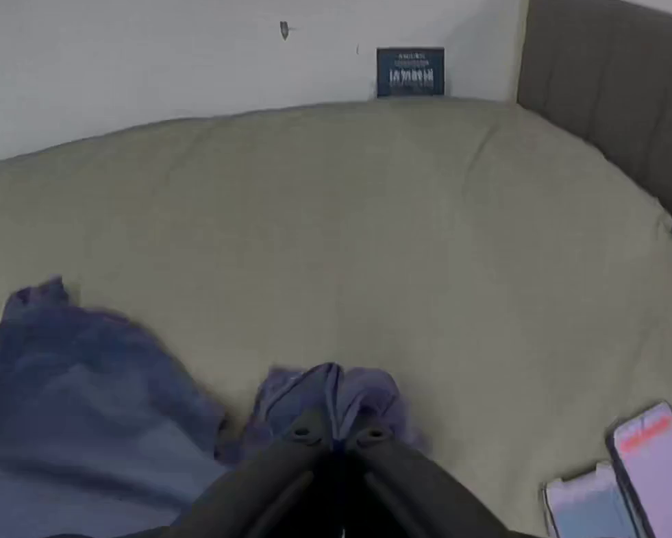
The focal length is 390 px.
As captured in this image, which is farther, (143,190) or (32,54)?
(32,54)

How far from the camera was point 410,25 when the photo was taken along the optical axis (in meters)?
0.806

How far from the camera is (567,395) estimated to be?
0.943 ft

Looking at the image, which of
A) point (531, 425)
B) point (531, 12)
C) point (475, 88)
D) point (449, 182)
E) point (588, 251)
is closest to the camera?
point (531, 425)

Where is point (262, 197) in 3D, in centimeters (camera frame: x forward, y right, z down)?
(54.4, -10.5, -10.2)

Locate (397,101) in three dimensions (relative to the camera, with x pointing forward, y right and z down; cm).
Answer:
(84.6, 14.4, -39.0)

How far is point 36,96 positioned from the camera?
2.542 ft

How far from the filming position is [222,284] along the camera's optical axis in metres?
0.413

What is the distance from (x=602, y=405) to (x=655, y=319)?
0.133 metres

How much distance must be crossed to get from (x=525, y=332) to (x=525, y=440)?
4.27 inches

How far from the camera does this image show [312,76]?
87.1 cm

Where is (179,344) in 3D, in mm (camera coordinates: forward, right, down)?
(352, -150, 74)

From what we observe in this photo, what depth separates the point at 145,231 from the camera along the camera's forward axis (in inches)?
19.46

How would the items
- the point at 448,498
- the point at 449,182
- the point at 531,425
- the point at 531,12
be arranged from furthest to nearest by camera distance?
the point at 531,12 → the point at 449,182 → the point at 531,425 → the point at 448,498

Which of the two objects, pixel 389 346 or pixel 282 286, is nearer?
pixel 389 346

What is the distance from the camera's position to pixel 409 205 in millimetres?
503

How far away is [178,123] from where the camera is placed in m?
0.842

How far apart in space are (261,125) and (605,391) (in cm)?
74.9

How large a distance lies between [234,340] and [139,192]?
372 millimetres

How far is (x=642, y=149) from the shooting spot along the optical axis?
45.9cm

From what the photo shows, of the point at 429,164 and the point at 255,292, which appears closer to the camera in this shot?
the point at 255,292

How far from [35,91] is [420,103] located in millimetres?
1010

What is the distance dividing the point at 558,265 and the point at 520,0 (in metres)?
0.799
